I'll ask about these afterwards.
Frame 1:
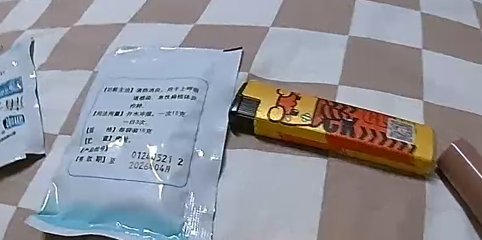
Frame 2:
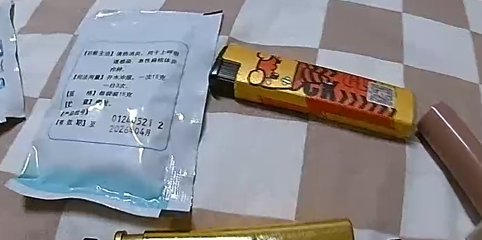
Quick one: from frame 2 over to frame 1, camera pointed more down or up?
Up.
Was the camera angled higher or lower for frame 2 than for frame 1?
Lower.
